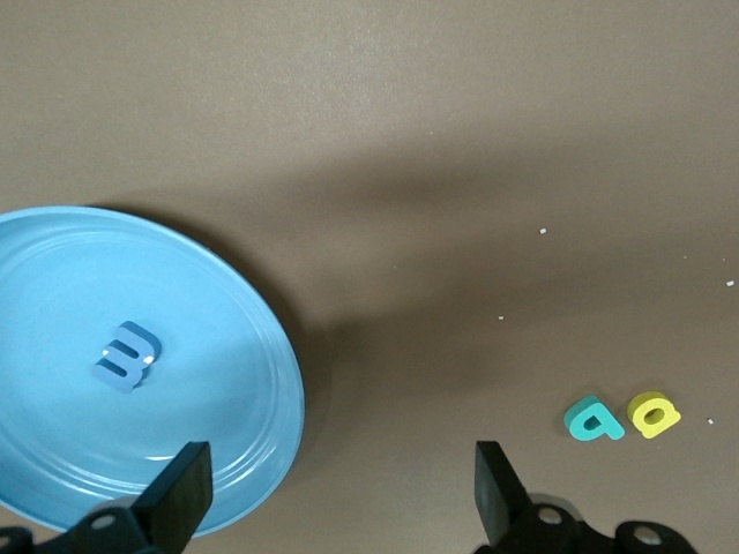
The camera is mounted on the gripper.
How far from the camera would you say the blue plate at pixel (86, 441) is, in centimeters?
25.6 cm

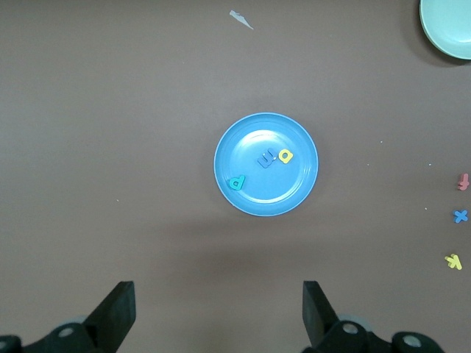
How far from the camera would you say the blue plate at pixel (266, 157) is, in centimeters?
55.4 cm

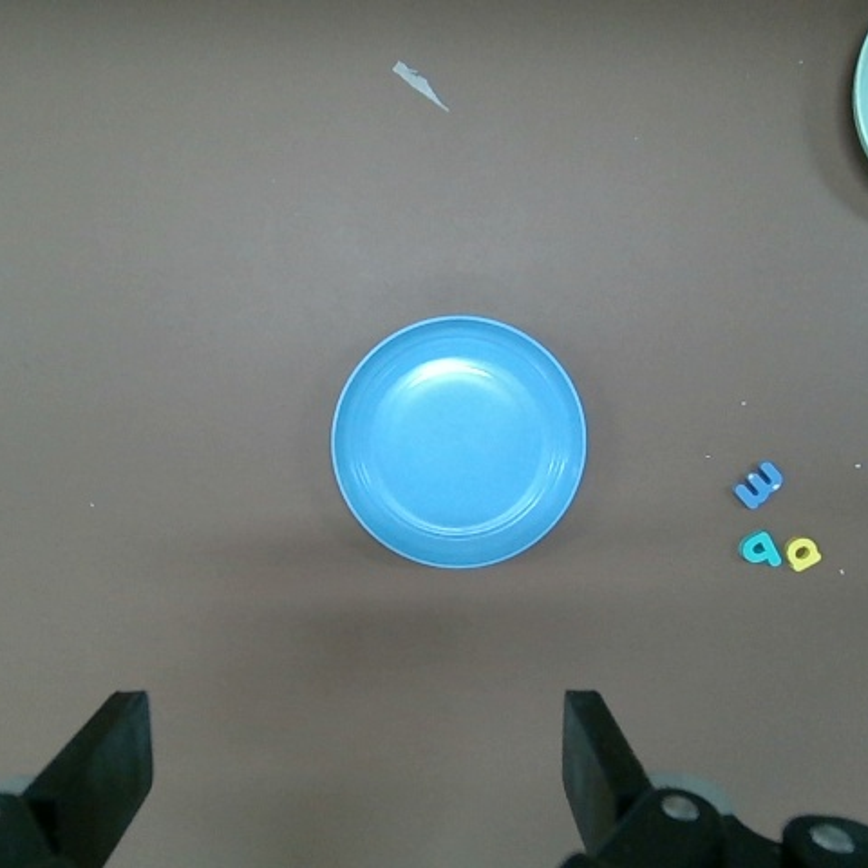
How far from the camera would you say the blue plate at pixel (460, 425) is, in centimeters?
56.0 cm

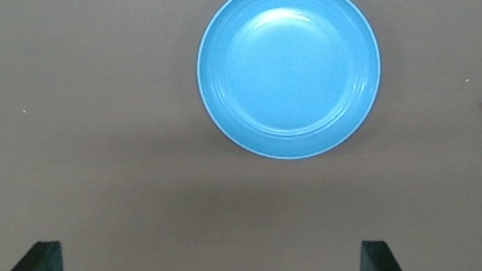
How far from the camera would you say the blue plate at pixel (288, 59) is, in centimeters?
56.2 cm

